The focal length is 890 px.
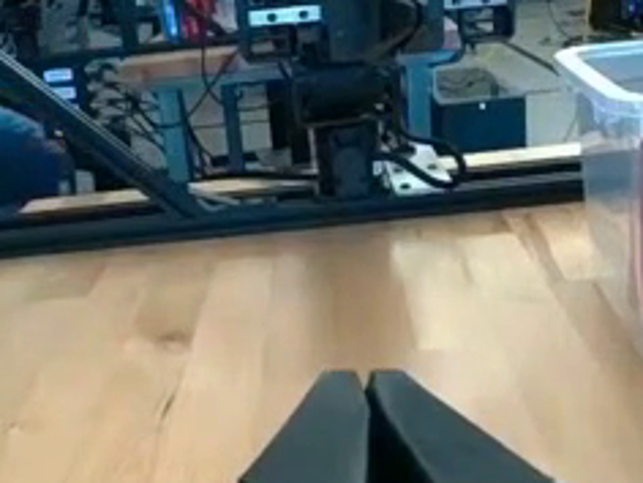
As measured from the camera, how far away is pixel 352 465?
79mm

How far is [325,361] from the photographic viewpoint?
0.49 m

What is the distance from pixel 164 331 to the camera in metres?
0.54

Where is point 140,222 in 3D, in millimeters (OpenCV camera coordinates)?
(-153, -16, 739)

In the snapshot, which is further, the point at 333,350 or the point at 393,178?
the point at 393,178

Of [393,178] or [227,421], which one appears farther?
[393,178]

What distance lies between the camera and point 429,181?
74.7 centimetres

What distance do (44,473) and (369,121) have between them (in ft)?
1.40

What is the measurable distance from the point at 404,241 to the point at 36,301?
0.27 metres

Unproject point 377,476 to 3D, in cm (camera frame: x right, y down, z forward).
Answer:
(0.6, 2.5, 9.2)

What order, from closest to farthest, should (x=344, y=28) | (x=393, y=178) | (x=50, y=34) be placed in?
(x=344, y=28) < (x=393, y=178) < (x=50, y=34)

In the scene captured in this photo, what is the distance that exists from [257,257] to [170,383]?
0.605ft

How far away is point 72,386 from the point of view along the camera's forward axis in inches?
19.06

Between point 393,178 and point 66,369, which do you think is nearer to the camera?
point 66,369

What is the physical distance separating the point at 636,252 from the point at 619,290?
0.04 meters

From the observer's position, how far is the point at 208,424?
17.14 inches

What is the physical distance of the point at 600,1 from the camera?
4903 mm

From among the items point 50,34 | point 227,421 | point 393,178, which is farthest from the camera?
point 50,34

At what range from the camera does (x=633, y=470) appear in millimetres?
373

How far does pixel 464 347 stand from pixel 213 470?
0.16 metres

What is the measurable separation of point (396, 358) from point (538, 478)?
40.9cm

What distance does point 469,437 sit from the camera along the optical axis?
0.09 m

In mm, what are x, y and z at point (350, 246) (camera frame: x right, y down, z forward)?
(20, 5, 658)
